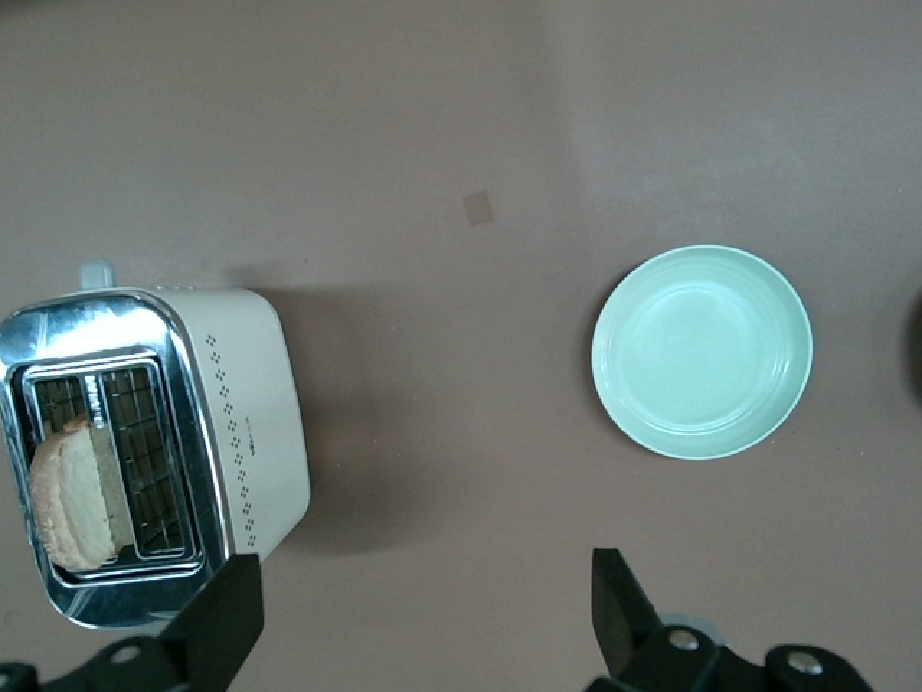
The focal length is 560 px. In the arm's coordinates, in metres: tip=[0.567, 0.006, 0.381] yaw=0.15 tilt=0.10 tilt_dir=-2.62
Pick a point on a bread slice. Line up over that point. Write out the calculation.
Bread slice: pixel (72, 498)
Spot straight below the gripper: (491, 366)
Gap right in the image: about -0.267 m
Gap up in the image: about -0.055 m
Image right, in the arm's axes = (cos(yaw), sin(yaw)) = (cos(0.15), sin(0.15)) = (0.989, 0.149)
Image up, in the arm's axes = (-sin(yaw), cos(yaw)) = (-0.149, 0.989)
Move = gap right * image right + gap up * image up = -0.267 * (0.989, 0.149) + (-0.055) * (-0.149, 0.989) = (-0.256, -0.094) m
Goal = tip + move = (0.567, 0.006) + (-0.256, -0.094) = (0.311, -0.088) m
Length of the move = sqrt((-0.256)^2 + (-0.094)^2) = 0.273 m
Lined up to begin with (within 0.02 m)? 0.273 >= 0.02, so no
